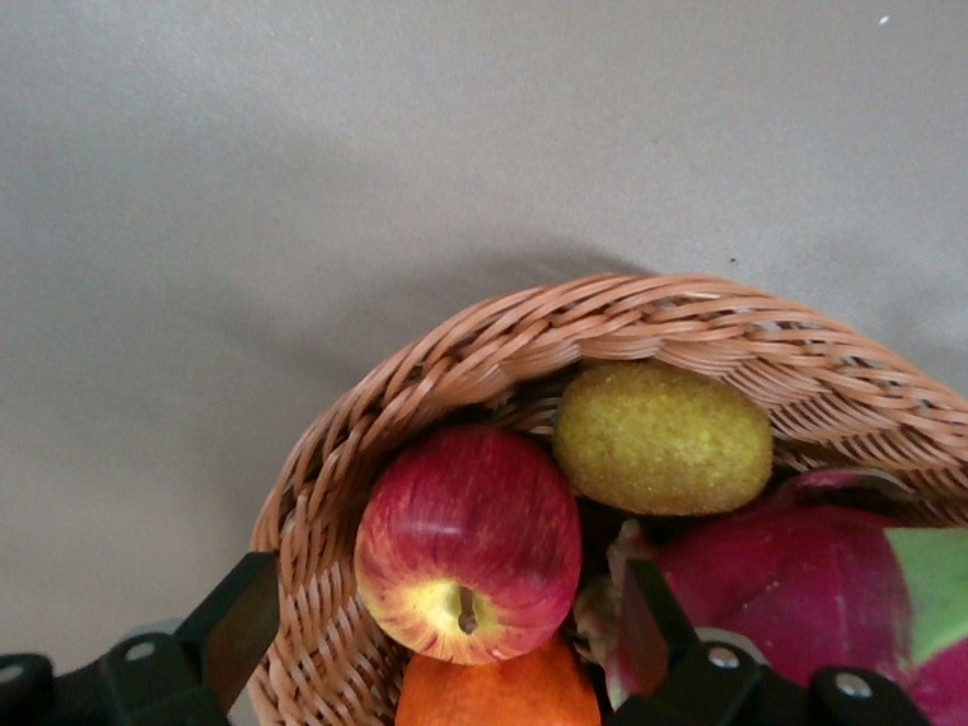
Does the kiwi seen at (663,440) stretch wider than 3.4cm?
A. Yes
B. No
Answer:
A
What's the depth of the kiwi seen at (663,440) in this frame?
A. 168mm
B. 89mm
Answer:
A
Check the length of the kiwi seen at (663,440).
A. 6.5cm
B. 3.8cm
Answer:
A
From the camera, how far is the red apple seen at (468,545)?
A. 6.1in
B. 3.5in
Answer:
A
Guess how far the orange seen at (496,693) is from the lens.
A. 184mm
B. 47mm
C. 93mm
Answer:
A
